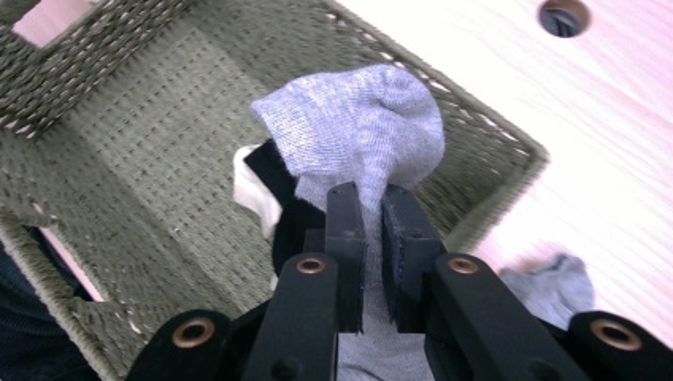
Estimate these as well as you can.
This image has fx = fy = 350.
In camera coordinates, the point at (75, 243) has a depth of 265 millimetres.
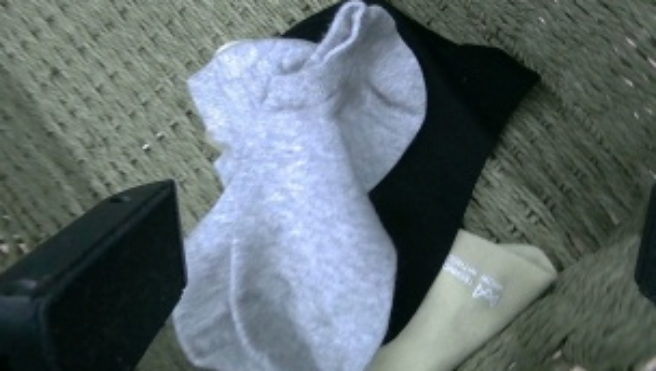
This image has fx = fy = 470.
In camera coordinates, the pale yellow-green sock at pixel (460, 313) has a depth of 198 millimetres.
